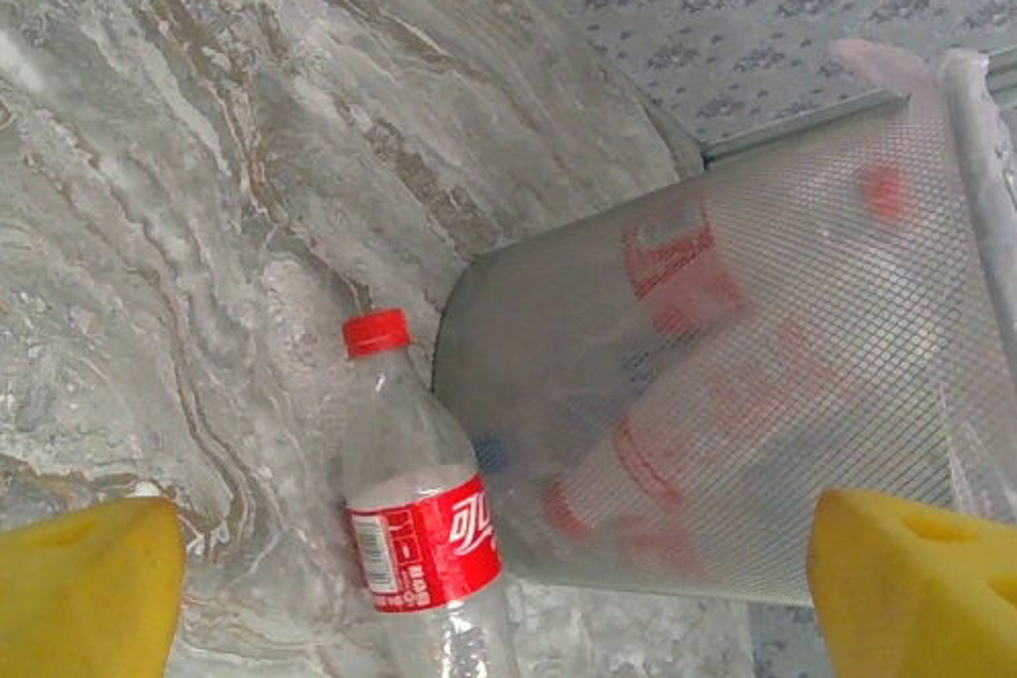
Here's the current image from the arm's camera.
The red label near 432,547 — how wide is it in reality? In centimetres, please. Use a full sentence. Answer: The red label near 432,547 has a width of 5.9 cm.
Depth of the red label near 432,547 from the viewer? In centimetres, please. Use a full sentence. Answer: From the viewpoint of this photo, the red label near 432,547 is 34.2 cm away.
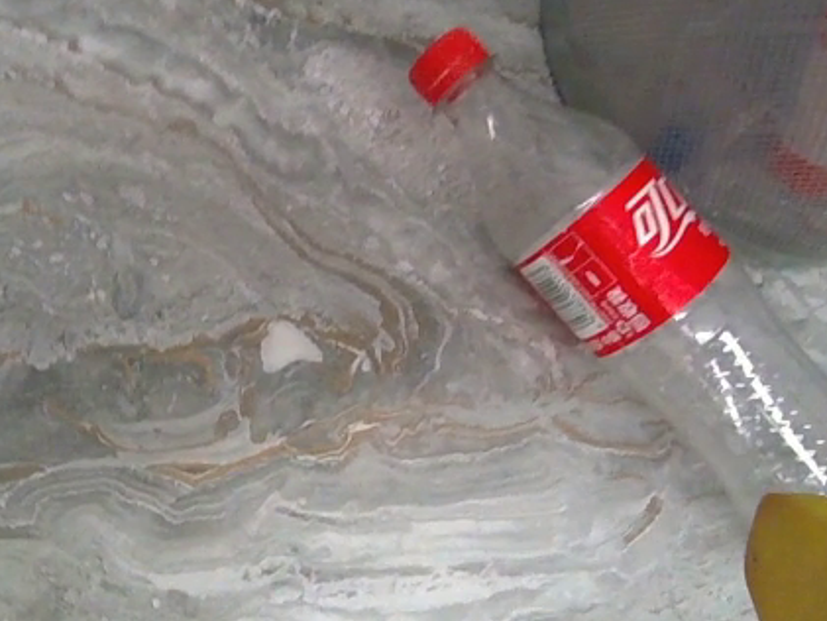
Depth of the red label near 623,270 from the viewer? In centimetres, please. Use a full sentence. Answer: From the viewpoint of this photo, the red label near 623,270 is 25.9 cm away.
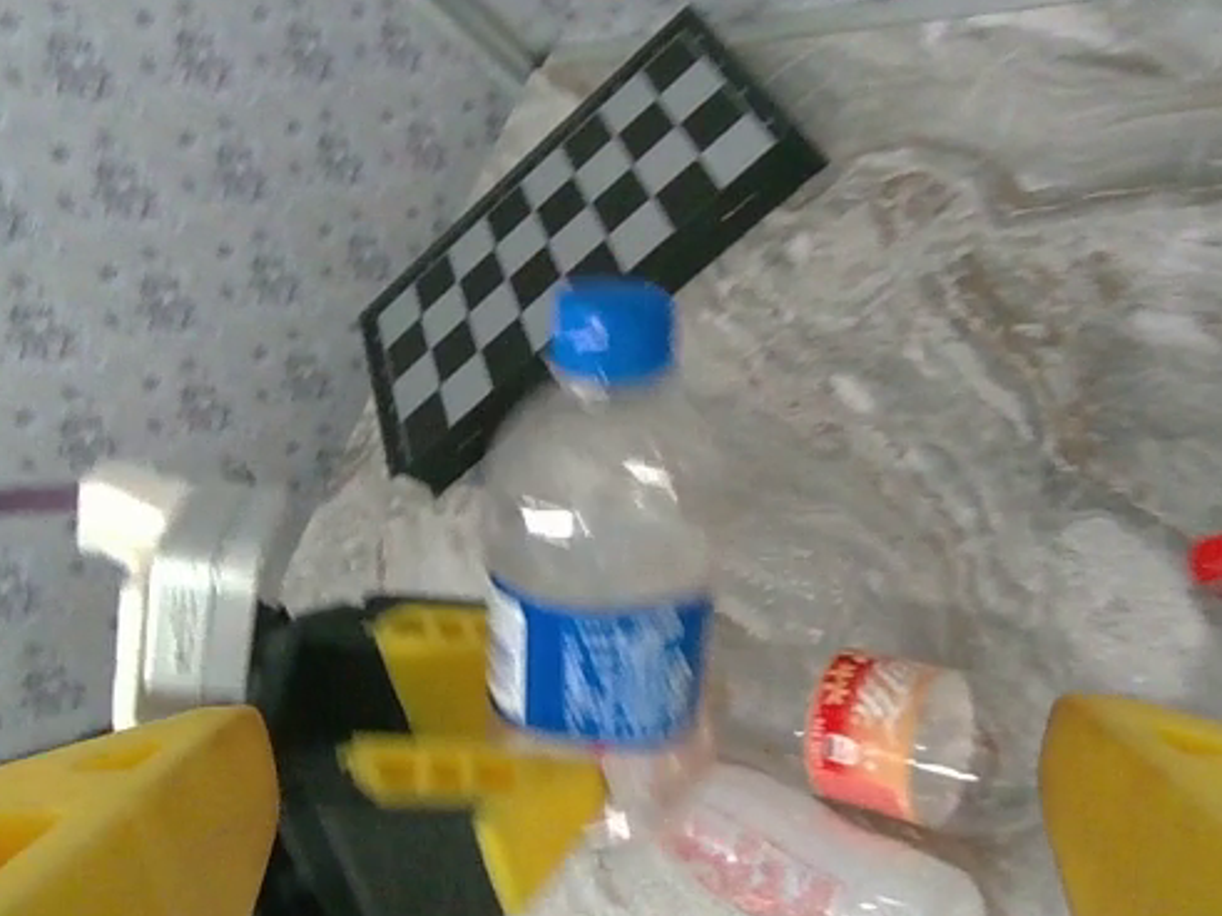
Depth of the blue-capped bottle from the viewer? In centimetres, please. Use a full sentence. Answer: From the viewpoint of this photo, the blue-capped bottle is 23.3 cm away.
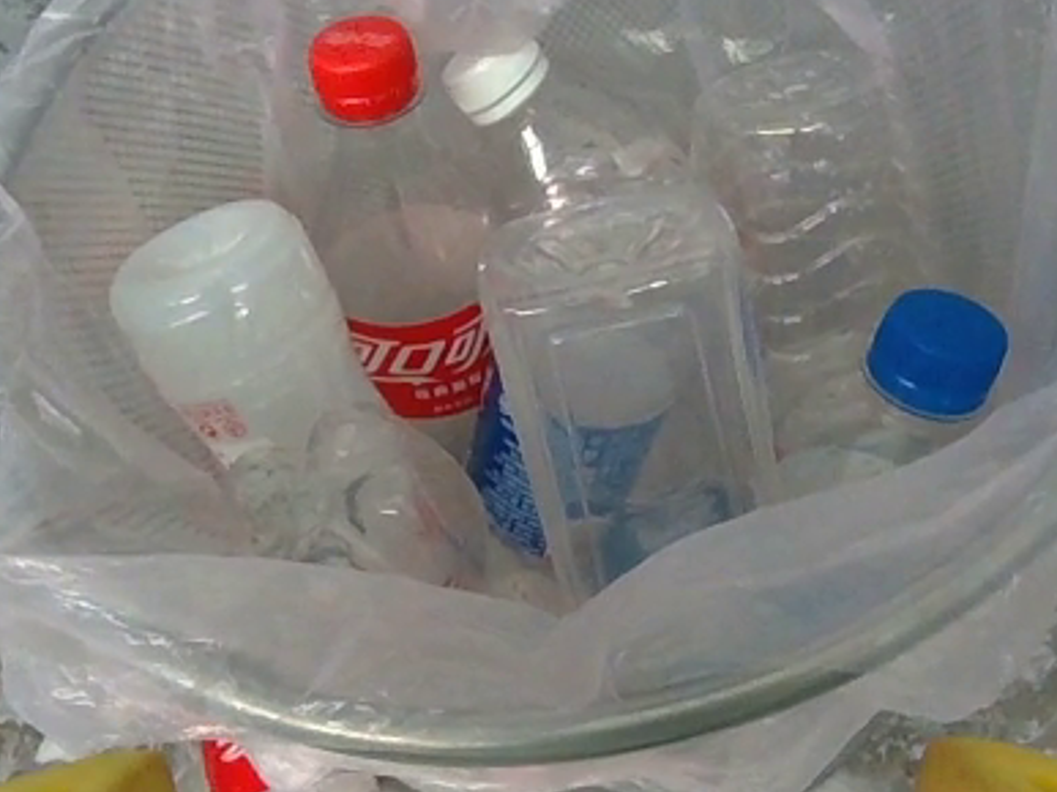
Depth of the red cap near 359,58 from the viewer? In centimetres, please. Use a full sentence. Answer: From the viewpoint of this photo, the red cap near 359,58 is 29.4 cm away.
